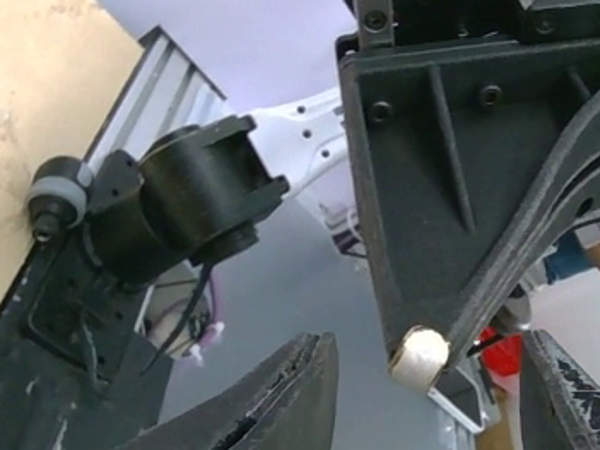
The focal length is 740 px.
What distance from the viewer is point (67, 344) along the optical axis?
510mm

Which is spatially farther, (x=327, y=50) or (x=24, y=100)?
(x=327, y=50)

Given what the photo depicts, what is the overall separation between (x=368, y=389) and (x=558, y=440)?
27.96 inches

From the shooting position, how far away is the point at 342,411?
725 mm

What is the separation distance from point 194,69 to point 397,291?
68.8 cm

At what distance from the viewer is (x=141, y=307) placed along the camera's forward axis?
0.576m

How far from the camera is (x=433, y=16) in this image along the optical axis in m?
0.199

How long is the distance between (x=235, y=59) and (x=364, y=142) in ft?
2.098

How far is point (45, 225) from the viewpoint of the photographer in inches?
20.92

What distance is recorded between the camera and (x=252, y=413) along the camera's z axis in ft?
0.327

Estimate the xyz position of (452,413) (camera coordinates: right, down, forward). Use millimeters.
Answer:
(191, 236, 905)

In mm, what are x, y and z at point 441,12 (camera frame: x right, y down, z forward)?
(39, -58, 198)

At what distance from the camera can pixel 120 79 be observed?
0.709 m

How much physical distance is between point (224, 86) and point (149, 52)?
0.295 feet

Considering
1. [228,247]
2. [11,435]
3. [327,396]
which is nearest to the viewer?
[327,396]

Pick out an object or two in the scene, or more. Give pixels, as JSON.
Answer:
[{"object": "ring", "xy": [419, 358]}]

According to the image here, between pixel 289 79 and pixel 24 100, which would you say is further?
pixel 289 79

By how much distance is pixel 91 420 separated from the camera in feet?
1.636
